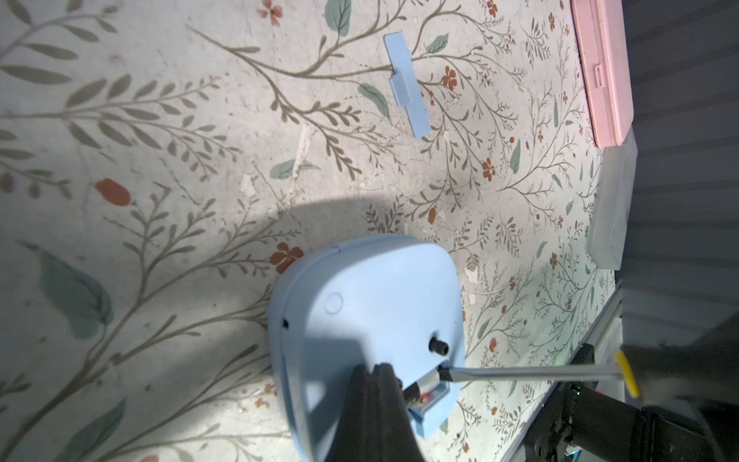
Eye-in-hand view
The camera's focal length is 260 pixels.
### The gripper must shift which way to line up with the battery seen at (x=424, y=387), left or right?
right

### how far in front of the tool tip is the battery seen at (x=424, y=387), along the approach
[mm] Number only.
10

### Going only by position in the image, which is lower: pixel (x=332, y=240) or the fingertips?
the fingertips

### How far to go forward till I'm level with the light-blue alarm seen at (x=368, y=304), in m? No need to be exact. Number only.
0.01

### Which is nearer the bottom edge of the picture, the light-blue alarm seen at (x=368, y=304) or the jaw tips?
the jaw tips

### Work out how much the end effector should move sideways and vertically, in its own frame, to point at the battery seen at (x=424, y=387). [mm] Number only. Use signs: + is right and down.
[25, 20]

